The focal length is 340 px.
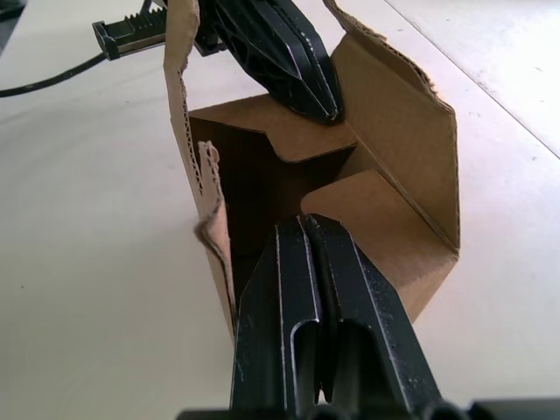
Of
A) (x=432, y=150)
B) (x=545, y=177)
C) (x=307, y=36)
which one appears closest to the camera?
(x=432, y=150)

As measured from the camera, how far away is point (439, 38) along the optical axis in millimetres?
297

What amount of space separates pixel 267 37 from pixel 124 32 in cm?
6.1

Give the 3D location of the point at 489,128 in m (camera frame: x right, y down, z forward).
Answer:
(0.139, -0.052, 0.225)

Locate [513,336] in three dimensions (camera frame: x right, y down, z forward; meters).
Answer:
(0.097, 0.053, 0.141)

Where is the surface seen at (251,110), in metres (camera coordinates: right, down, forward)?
(-0.011, -0.040, 0.144)

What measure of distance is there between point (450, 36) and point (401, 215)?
0.266m

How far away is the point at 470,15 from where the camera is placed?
12.49 inches

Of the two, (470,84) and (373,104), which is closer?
(373,104)

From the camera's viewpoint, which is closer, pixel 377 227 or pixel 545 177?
pixel 377 227

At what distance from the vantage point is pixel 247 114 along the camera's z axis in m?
0.143

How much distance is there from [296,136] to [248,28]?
4.8cm

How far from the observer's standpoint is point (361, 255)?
78 mm

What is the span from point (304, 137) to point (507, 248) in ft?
0.387

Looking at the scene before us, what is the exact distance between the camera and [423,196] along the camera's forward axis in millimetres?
107

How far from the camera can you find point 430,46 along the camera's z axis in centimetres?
29.0

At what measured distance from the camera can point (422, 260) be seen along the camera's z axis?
0.099m

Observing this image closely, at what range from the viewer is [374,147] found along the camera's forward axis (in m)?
0.127

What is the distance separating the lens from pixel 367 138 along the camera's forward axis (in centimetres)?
12.9

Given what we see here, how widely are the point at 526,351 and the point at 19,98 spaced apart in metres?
0.361

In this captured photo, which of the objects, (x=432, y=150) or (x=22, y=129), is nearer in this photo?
(x=432, y=150)

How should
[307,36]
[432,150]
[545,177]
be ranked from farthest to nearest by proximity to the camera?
[545,177] → [307,36] → [432,150]

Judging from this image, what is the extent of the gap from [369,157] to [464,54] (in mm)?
217
